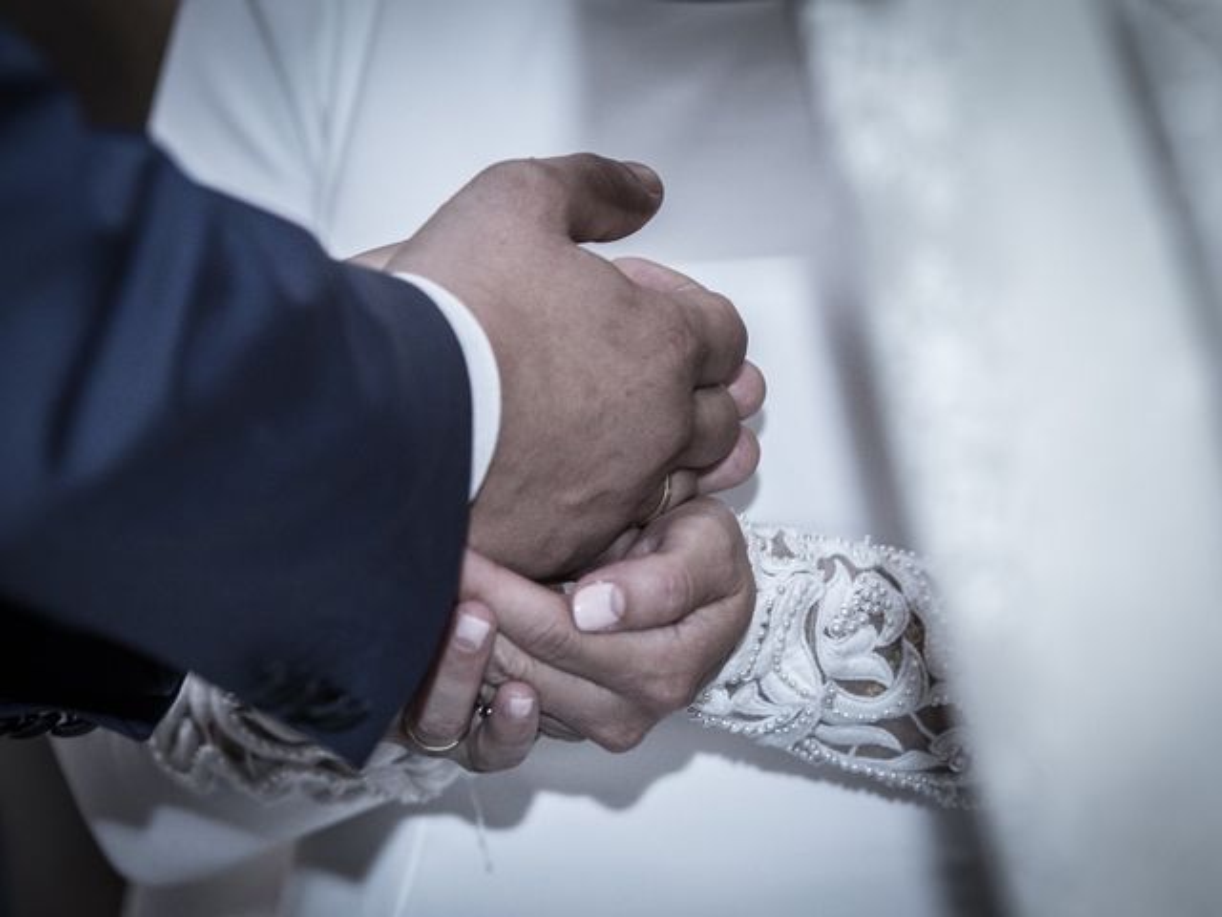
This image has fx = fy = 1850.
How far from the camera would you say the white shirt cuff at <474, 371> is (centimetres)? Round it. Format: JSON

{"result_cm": 55}

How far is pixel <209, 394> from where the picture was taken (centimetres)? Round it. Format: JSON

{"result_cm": 45}

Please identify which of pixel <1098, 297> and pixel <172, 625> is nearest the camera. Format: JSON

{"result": "pixel <1098, 297>"}

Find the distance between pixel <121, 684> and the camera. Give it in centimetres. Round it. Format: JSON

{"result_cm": 57}

